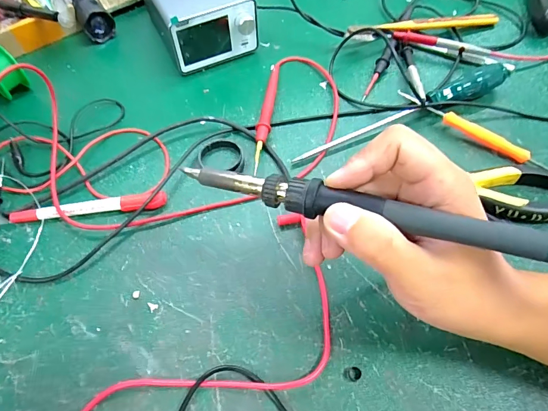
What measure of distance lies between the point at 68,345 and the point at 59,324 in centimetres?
2.0

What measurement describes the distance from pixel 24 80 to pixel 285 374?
0.424 metres

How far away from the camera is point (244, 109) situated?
400mm

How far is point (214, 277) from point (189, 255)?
0.099 ft

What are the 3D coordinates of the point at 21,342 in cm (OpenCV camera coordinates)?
(-19.0, 10.3, 27.2)

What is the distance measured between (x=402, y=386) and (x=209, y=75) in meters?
0.362

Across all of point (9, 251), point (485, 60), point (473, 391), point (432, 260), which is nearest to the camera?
point (432, 260)

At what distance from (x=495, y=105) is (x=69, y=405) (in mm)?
456

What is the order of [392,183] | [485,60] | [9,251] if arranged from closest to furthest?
[392,183] → [9,251] → [485,60]

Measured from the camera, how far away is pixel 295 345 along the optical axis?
0.272 meters

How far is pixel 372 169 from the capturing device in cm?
19.8

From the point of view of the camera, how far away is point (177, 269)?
1.001 feet

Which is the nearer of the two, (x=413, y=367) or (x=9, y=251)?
(x=413, y=367)

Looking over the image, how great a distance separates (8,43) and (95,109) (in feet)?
0.570

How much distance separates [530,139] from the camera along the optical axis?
0.371 metres

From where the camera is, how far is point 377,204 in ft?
0.652

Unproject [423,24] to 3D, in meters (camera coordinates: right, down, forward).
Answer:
(0.167, -0.204, 0.439)

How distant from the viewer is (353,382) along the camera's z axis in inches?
10.19

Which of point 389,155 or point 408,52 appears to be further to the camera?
point 408,52

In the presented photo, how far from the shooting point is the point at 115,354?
0.878 feet

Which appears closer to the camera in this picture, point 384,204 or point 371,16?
point 384,204

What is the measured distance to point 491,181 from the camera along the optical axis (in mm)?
339

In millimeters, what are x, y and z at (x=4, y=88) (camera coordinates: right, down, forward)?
(-295, -128, 395)
